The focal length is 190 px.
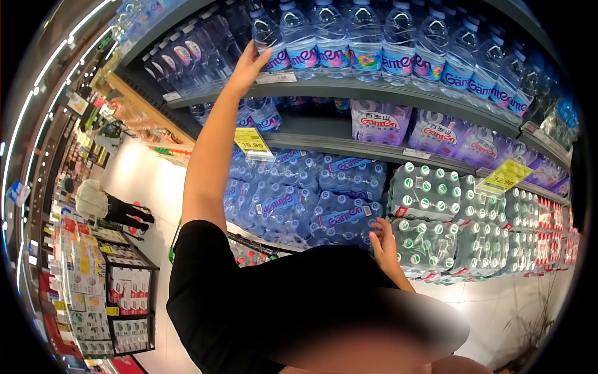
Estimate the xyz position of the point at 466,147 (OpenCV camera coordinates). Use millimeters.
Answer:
(585, -125, 433)

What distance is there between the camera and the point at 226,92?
34.9 centimetres

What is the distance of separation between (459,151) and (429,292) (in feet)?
4.64

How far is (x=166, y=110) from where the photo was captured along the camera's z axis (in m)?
0.65

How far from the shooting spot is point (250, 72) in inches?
13.80

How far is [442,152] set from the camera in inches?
19.64

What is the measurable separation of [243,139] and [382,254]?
0.67m

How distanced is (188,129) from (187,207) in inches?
25.99

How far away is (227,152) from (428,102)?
50.9cm

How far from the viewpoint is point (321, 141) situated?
797 millimetres

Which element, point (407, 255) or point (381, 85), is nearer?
point (381, 85)

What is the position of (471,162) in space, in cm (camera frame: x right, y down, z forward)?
(67.7, -8.4, 47.7)

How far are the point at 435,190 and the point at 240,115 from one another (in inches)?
30.15

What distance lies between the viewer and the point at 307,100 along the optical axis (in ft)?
2.46

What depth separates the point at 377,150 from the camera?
646mm

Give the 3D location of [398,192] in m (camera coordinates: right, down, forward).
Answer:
(0.354, 0.028, 0.568)

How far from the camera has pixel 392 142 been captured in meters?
0.57

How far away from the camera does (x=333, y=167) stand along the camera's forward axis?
0.76 m

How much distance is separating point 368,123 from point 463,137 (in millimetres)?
325
